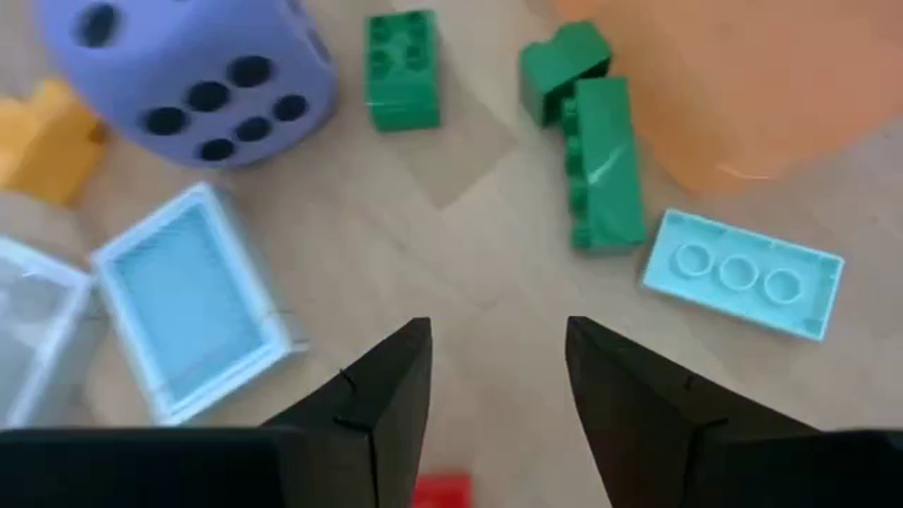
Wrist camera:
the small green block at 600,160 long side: 2.5 inches
